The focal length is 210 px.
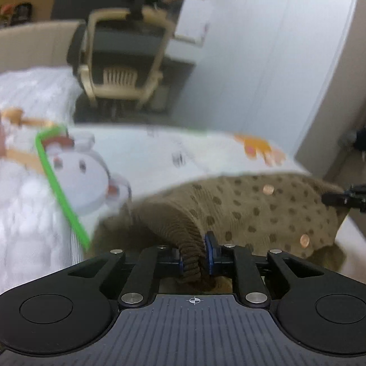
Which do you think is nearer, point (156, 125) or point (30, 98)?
point (30, 98)

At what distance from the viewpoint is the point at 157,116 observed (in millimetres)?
1958

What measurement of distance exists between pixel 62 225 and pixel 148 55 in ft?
3.54

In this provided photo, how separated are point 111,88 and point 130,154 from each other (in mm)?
820

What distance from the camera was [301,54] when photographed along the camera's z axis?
0.73 metres

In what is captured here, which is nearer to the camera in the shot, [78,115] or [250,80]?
[250,80]

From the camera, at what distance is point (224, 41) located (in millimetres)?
1183

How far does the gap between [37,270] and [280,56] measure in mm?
1184

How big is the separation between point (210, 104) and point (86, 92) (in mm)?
852

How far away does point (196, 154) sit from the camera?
491mm

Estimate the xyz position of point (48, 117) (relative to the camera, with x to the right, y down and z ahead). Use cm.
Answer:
(-39.3, -19.2, 49.9)

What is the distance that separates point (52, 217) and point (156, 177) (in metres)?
0.21

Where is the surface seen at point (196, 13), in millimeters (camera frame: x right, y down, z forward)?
(82, -1385, 1290)

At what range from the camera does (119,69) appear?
101.3cm

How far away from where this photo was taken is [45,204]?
11.15 inches

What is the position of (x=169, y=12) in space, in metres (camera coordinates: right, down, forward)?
(-0.149, -1.585, 1.471)

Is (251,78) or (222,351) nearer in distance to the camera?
(222,351)

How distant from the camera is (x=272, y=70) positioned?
2.974 ft

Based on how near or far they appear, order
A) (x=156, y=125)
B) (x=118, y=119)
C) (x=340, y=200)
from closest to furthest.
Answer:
(x=340, y=200), (x=118, y=119), (x=156, y=125)

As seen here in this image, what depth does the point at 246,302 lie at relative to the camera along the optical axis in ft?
0.19

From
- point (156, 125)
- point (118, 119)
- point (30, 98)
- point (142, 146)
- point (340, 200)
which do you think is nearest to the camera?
point (340, 200)

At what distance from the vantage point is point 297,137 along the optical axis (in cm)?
84.7
